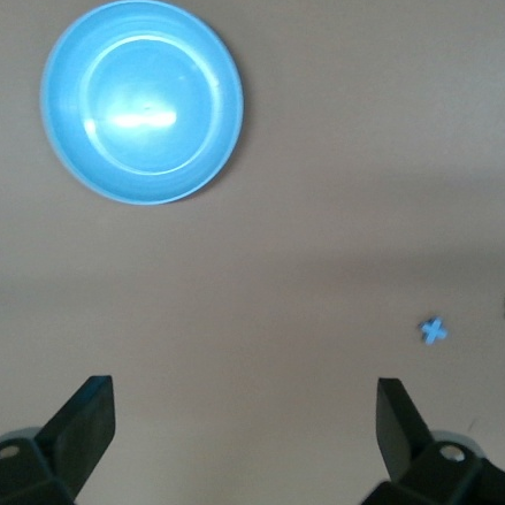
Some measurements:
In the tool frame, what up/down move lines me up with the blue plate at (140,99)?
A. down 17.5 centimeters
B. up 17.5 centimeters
B
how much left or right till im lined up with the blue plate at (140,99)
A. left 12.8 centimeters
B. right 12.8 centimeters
A
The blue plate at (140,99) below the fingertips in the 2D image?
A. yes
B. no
B
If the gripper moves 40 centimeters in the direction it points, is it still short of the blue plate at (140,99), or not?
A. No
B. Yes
A
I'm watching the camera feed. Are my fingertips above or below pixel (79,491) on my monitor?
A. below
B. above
B
